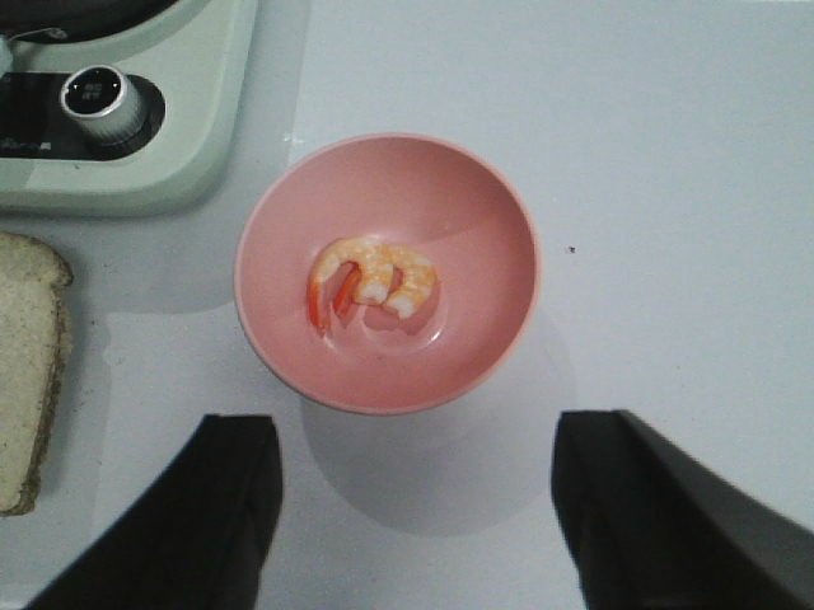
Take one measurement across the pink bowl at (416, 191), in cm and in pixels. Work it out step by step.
Actual size ≈ 13.3 cm
Opposite edges: (235, 273), (539, 273)
Size in the image = 539 - 235 = 304 px
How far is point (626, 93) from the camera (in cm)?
37.1
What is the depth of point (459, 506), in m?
0.291
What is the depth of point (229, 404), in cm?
31.6
